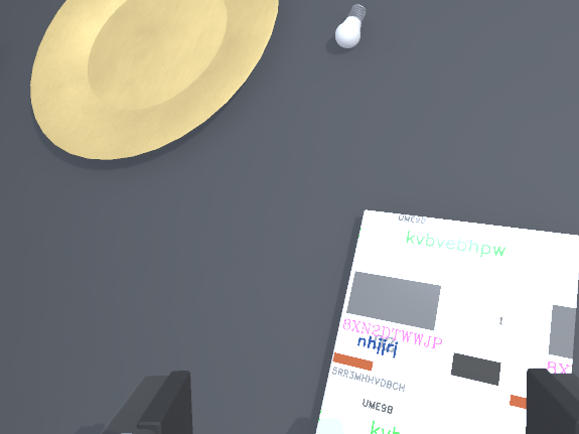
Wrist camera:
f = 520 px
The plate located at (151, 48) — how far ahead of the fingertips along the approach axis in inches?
12.9 inches
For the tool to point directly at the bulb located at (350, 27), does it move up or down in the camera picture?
up
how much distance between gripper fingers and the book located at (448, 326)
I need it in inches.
5.8 inches
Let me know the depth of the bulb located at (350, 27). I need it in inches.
15.1 inches
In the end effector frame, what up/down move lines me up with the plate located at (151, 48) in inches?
up: 6.5 inches
